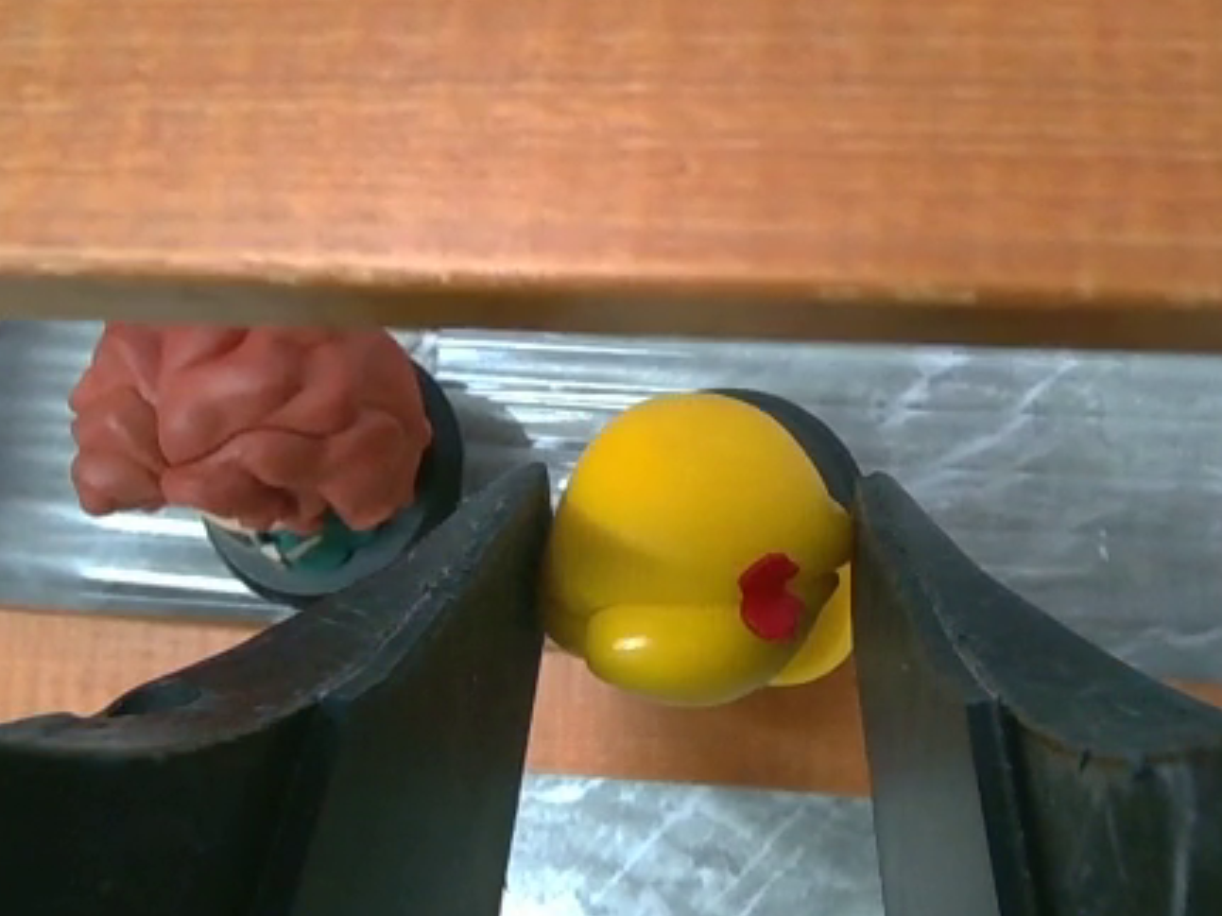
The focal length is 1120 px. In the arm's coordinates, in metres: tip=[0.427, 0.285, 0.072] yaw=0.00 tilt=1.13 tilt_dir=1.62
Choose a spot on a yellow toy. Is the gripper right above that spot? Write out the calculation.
Yellow toy: at (698, 557)
Where the gripper would land: (696, 499)
Error right in the image ~ 0.004 m
Error up in the image ~ -0.010 m
Image right, in the arm's axes = (cos(yaw), sin(yaw)) = (cos(0.00), sin(0.00)) = (1.000, 0.000)
Image up, in the arm's axes = (-sin(yaw), cos(yaw)) = (0.000, 1.000)
Move = error right * image right + error up * image up = 0.004 * (1.000, 0.000) + (-0.010) * (0.000, 1.000) = (0.004, -0.010) m
Target = tip + move = (0.427, 0.285) + (0.004, -0.010) = (0.431, 0.275) m
Distance to move = sqrt(0.004**2 + (-0.010)**2) = 0.011 m
Lined up (within 0.02 m)? 0.011 < 0.02, so yes
